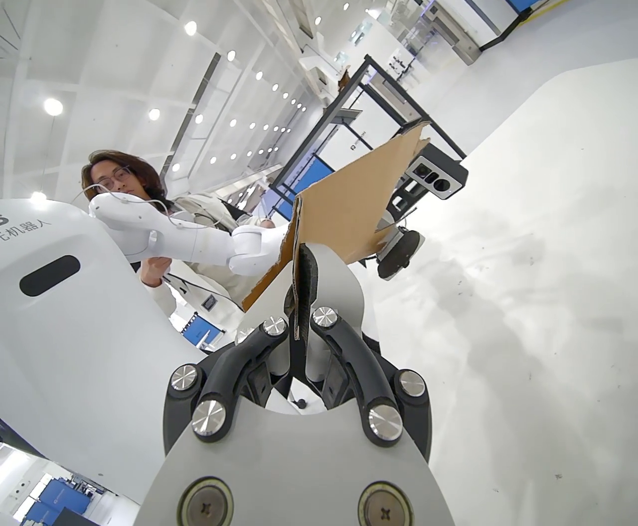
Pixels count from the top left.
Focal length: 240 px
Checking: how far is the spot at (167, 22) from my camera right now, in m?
approximately 2.546 meters
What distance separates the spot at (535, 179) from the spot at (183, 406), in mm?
approximately 498 millimeters
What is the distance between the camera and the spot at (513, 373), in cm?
approximately 22.0 centimeters
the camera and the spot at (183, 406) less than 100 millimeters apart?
yes
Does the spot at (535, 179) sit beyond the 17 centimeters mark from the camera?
yes
